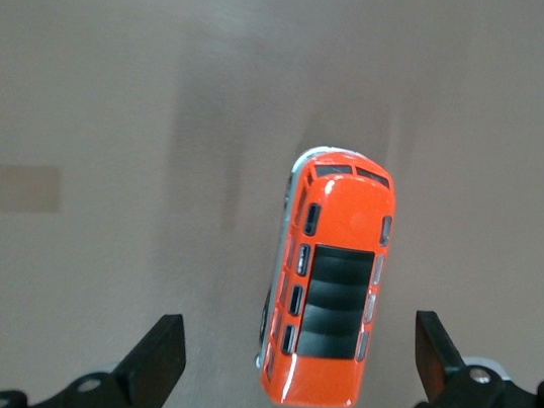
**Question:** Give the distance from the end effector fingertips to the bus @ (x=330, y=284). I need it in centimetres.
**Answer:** 1.9

